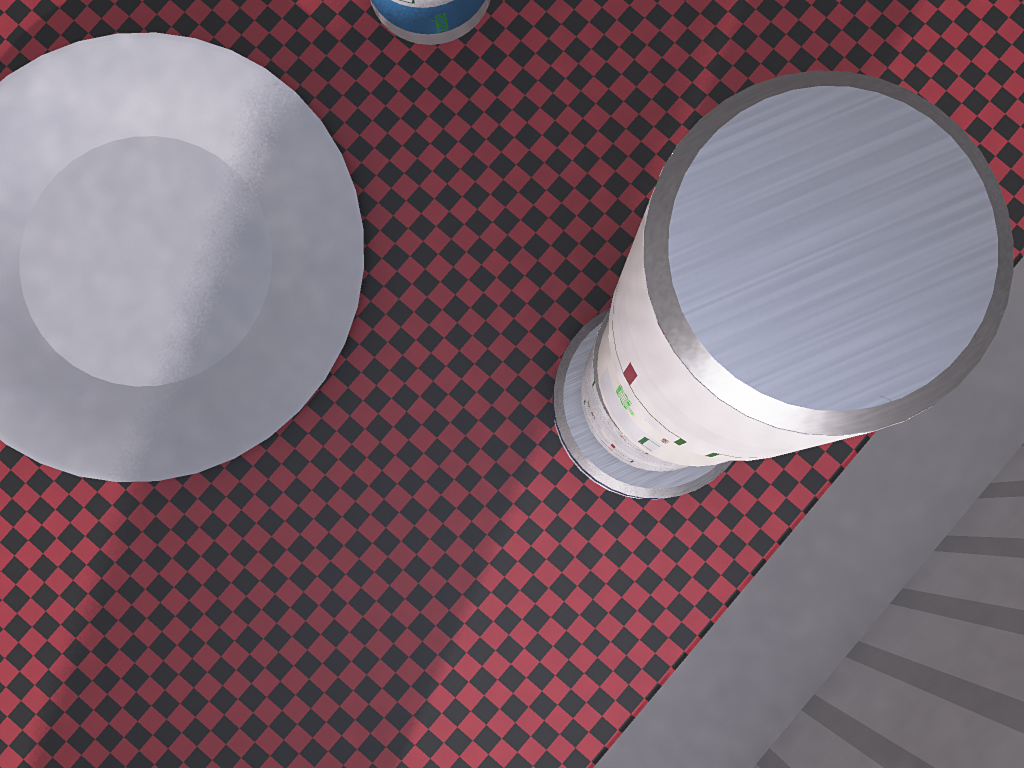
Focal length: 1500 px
So how far away from us is the surface at (956, 589) in this picture? Measure in meters. Leave out the unit.

1.118

So how far away from us is the surface at (716, 166) in this picture? Measure in meters. Leave out the unit.

0.265

So how far away from us is the plate seen at (165, 256) in this picture? Measure in meters. Leave out the unit.

0.667

So how far away from us is the surface at (210, 247) in this picture? Measure in meters. Leave out the unit.

0.667

So how far away from us is the surface at (642, 463) in this picture? Measure in meters. Leave out the unit.

0.581

So how far away from us is the can seen at (810, 269) in this picture? Measure in meters. Leave out the unit.

0.263

depth of the surface at (146, 137)
Measure in meters. Leave out the unit.

0.672

